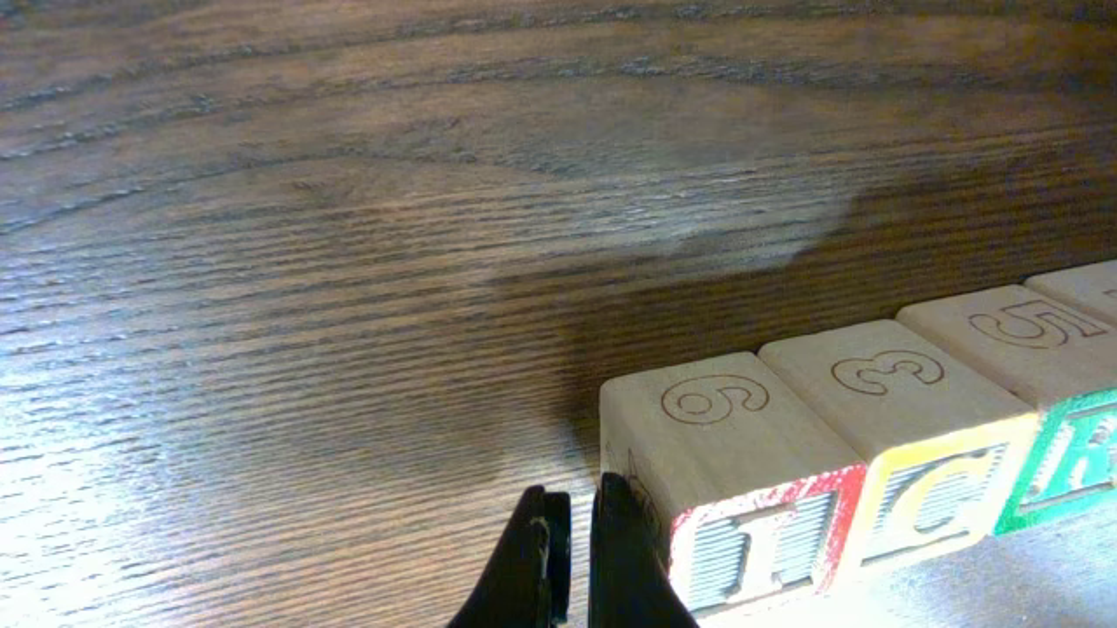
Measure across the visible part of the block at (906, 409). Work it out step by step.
True span ≈ 4.1 cm
Edge pixels: (875, 321), (955, 550)
Span in the image = √((955 - 875)² + (550 - 321)²) = 243 px
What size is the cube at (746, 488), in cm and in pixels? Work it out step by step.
True span ≈ 4.1 cm
Edge pixels: (674, 367), (808, 593)
Span in the image = √((808 - 674)² + (593 - 367)²) = 263 px
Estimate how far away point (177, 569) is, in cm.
9.4
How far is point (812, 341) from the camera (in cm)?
10.2
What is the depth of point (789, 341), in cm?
10.2
